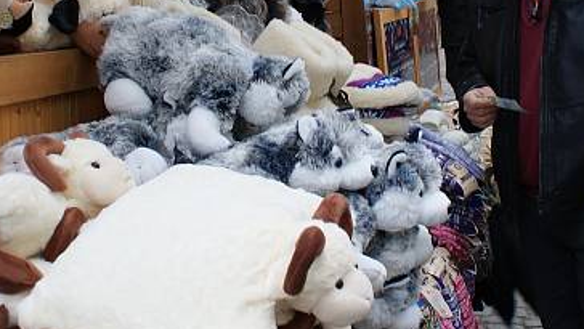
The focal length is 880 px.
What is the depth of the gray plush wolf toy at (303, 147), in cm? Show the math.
Opposite edges: (202, 161), (384, 145)
True size ~ 40.0 cm
Apparent size = sqrt((384 - 202)**2 + (161 - 145)**2) = 183 px
Distance from the camera = focal length * true size / apparent size = 880 * 40.0 / 183 = 192.3 cm
